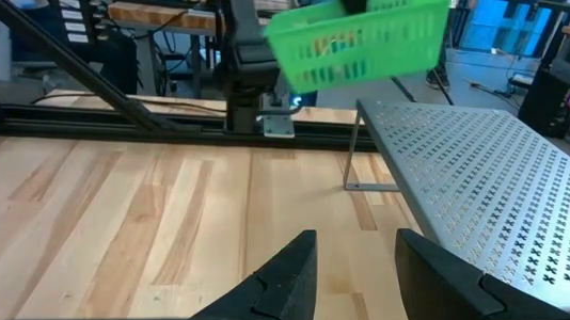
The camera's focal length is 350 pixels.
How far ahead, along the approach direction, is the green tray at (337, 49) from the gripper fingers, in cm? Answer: 21.0 centimeters from the fingertips.
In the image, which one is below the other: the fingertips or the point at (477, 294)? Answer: In the image, the point at (477, 294) is below the fingertips.
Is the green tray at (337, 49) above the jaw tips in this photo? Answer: Yes.
